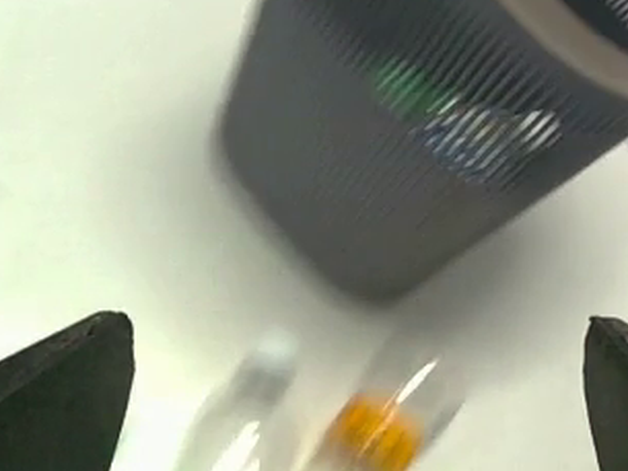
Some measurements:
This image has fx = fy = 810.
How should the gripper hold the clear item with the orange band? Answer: Grip it gently around its sides so that it doesn't get crushed or slip.
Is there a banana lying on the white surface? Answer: No, there isn't.
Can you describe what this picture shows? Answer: A blurry view of a dark grey ribbed container on a white surface, with two clear bottle-like objects in front of it and dark gripper fingers at the edges.
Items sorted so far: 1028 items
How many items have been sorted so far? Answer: 1028 items
depth of the spot at pixel [301, 52] relative to the bin @ [503, 48], how much more
I need it in centimeters. Round it. Digits only. Answer: 11
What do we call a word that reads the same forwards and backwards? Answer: A word that reads the same both ways is called a palindrome.
